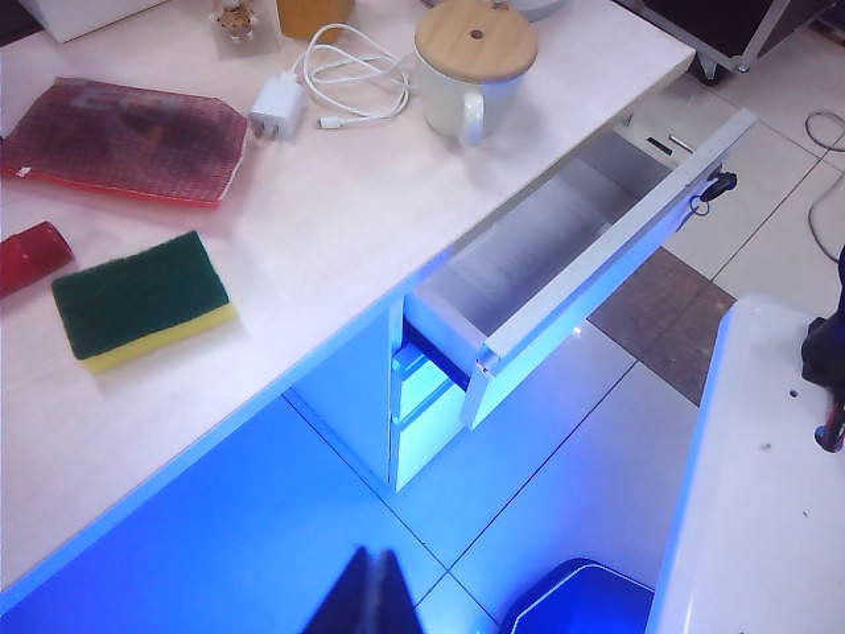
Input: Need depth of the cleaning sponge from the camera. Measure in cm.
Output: 41.3 centimetres
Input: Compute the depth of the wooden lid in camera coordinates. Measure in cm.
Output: 48.5 centimetres
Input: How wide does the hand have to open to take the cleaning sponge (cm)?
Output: 6.9 centimetres
